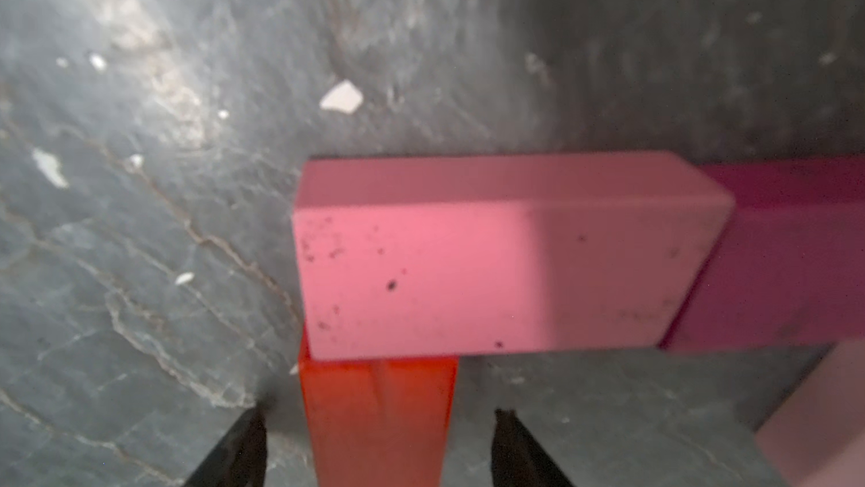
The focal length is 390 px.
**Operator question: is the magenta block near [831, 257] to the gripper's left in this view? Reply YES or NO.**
NO.

